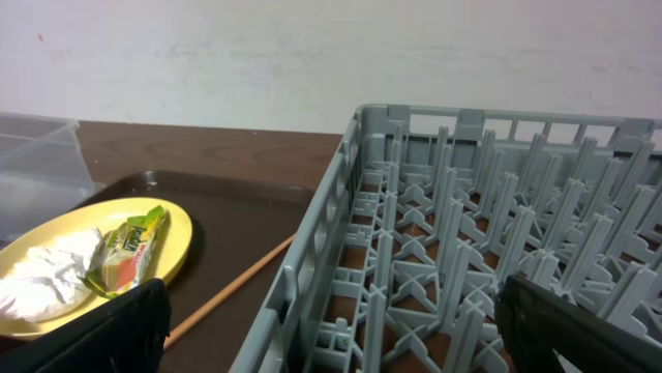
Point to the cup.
No cup in this image.
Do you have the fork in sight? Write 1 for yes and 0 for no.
0
